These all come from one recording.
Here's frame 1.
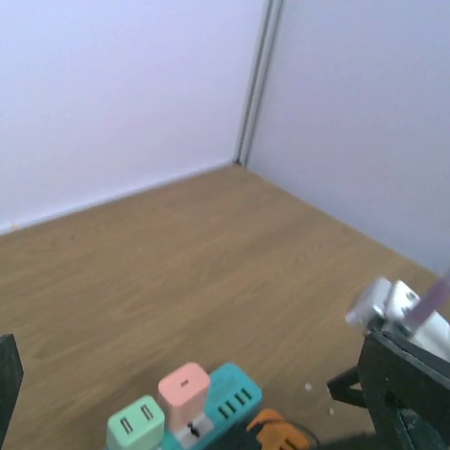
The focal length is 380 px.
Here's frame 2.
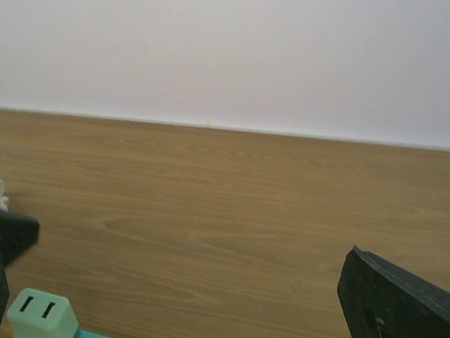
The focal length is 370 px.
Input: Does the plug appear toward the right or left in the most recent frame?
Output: left
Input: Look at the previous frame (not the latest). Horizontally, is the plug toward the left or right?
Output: left
